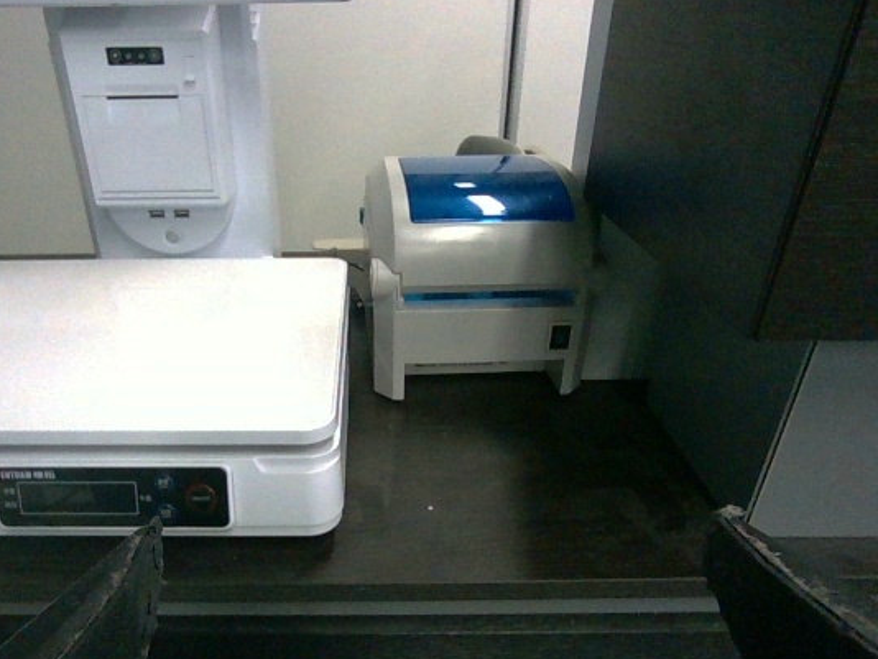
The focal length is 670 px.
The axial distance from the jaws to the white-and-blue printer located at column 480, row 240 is 40.7 cm.
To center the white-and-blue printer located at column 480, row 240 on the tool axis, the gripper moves 7.0 cm right and 7.8 cm down.
